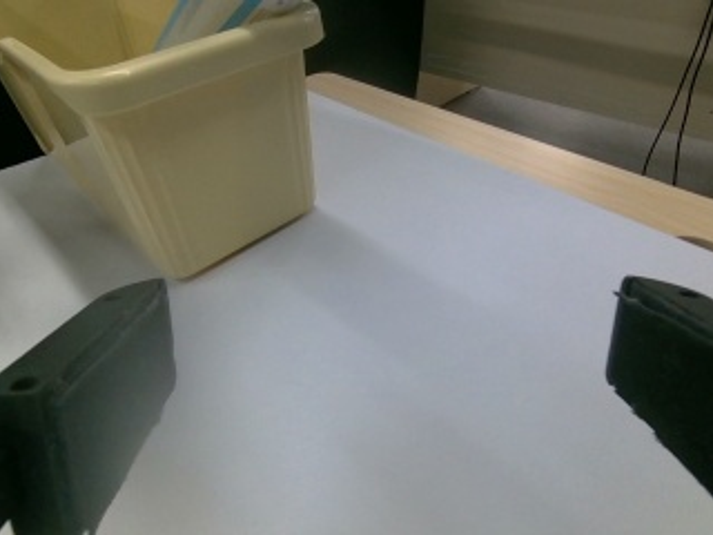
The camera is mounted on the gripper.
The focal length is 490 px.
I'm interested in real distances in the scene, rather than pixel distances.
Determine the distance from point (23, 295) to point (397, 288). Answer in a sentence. Measured point to point, point (23, 295) and point (397, 288) are 273 millimetres apart.
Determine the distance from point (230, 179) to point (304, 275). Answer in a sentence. Measured point to point, point (230, 179) and point (304, 275) are 82 millimetres apart.
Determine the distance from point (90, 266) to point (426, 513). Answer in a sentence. Measured point to point, point (90, 266) and point (426, 513) are 301 millimetres apart.
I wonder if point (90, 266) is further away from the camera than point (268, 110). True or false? true
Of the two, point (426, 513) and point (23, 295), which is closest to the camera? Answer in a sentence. Between point (426, 513) and point (23, 295), the lens is nearest to point (426, 513).
